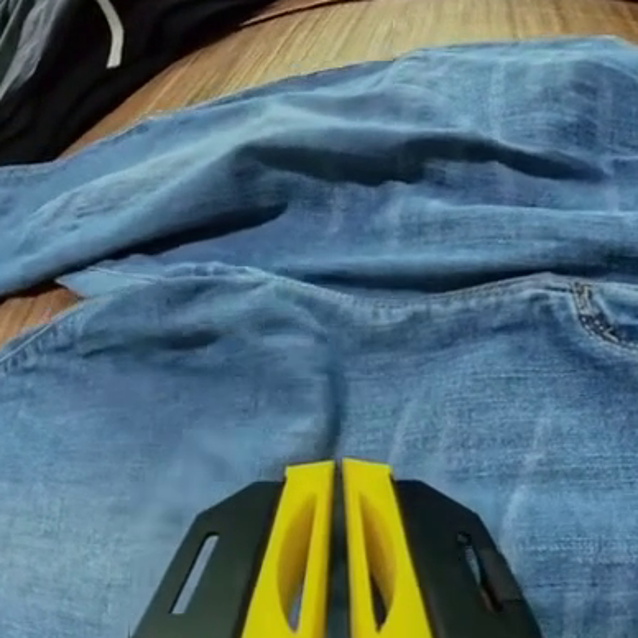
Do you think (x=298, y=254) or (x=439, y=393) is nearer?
(x=439, y=393)

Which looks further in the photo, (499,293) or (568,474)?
(499,293)

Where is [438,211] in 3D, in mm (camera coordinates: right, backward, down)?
(50, -203, -49)

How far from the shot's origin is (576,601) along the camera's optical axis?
0.094 metres

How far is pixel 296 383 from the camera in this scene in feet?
0.564

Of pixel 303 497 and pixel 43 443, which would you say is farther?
pixel 43 443

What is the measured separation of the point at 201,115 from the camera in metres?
0.343

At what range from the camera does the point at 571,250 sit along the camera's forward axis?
0.170 metres

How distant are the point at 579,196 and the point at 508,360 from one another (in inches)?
3.88

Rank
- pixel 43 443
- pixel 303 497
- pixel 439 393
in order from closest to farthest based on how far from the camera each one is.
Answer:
pixel 303 497
pixel 439 393
pixel 43 443

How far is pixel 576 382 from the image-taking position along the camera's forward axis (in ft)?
0.448

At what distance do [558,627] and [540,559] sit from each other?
20 mm

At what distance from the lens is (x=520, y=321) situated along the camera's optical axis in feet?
0.514

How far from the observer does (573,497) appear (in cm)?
11.4

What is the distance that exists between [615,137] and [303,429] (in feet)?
0.699

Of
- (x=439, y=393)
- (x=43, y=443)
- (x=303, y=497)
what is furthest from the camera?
(x=43, y=443)

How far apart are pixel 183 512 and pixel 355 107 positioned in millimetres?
239

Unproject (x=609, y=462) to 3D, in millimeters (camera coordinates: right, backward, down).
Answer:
(88, -117, 37)

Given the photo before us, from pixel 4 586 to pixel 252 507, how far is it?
0.179 metres

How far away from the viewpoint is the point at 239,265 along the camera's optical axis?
0.226 m

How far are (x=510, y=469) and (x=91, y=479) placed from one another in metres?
0.174

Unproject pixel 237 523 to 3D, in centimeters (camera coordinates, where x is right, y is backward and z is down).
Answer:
(-1.8, -9.1, 4.3)

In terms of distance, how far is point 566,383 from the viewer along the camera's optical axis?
13.8 centimetres
